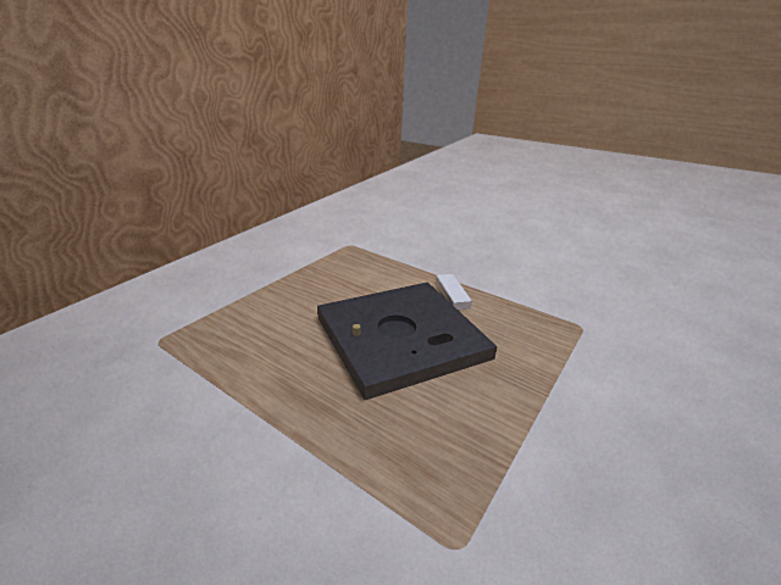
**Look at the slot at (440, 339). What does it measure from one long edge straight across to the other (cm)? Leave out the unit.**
1

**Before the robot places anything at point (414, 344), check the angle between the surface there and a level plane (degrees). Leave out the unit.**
0

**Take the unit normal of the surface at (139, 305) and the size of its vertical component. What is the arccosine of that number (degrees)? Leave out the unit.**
0

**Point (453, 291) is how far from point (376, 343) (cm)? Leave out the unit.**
11

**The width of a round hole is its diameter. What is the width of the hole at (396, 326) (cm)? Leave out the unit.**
3

